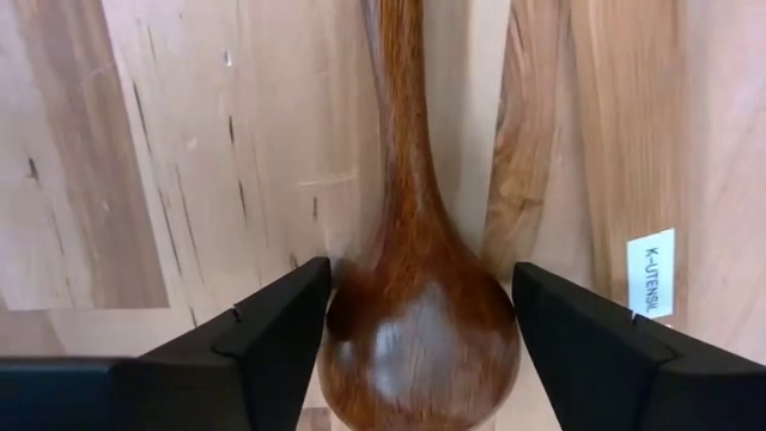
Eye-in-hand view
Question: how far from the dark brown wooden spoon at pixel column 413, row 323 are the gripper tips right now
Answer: about 22 mm

